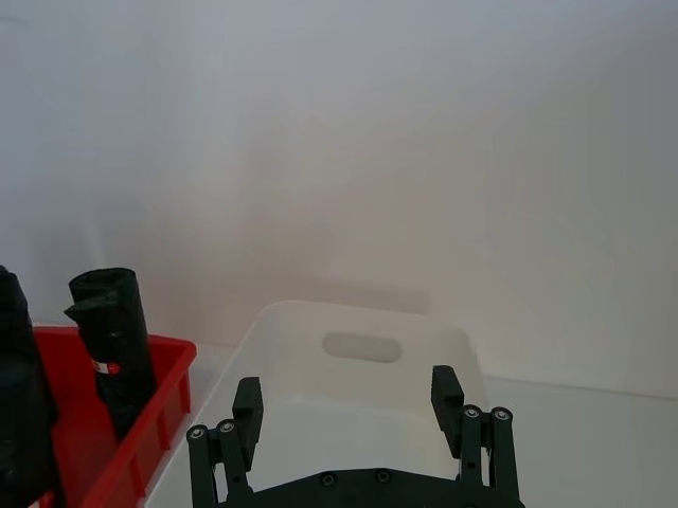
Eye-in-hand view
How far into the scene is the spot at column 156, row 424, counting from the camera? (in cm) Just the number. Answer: 35.0
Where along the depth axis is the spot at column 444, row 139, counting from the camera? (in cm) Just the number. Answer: 38.9
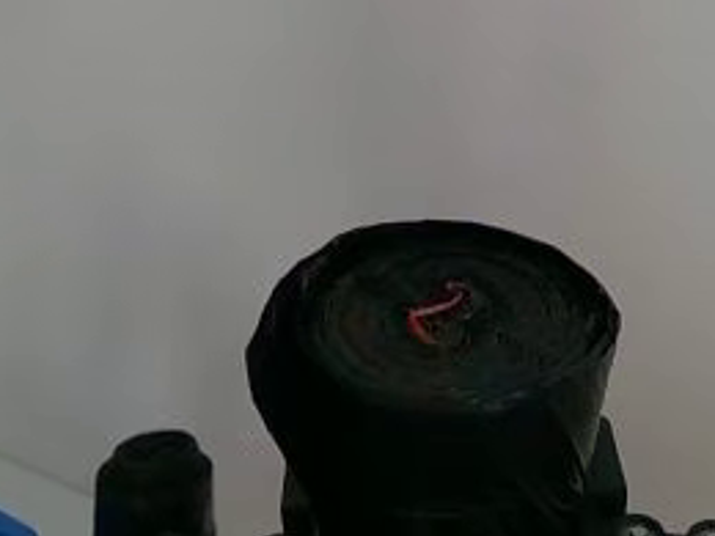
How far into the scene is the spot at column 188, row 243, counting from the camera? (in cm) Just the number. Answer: 56.5
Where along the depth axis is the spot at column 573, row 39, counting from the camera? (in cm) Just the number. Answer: 43.2
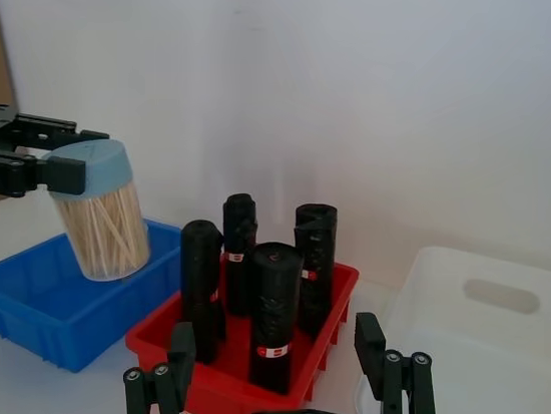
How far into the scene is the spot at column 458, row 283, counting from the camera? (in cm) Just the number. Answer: 47.4
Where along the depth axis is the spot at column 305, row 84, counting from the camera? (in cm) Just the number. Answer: 54.5
